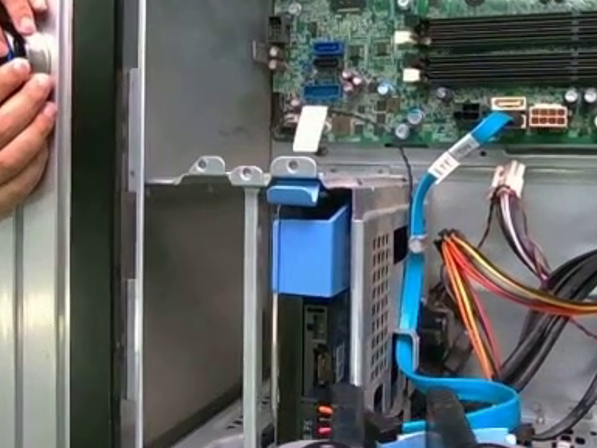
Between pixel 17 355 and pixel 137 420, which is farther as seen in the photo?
pixel 17 355

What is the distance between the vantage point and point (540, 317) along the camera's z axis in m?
0.279

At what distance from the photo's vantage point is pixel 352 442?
13.3cm

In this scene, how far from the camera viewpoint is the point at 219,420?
0.964 ft

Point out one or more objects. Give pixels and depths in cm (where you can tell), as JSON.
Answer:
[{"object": "thin blue data cable", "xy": [410, 262]}, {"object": "disk", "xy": [312, 248], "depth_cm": 21.4}]

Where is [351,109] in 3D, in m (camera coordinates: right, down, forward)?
(0.031, -0.066, 0.349)

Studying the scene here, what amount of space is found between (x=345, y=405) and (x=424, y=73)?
0.221 metres

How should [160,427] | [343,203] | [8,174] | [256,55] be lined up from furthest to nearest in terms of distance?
[8,174], [256,55], [160,427], [343,203]

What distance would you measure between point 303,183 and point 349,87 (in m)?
0.145

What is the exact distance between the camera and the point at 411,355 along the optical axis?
273 millimetres

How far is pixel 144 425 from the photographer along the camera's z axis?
0.242 m

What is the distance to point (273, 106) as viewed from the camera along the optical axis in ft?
1.202

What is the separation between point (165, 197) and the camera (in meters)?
0.278

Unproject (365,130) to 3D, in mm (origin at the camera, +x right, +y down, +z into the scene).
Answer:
(38, -54, 349)

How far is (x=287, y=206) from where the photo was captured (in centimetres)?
22.0

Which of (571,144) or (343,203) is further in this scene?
(571,144)

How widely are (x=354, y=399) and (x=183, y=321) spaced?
0.159 metres

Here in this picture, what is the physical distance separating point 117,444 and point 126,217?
0.272 ft
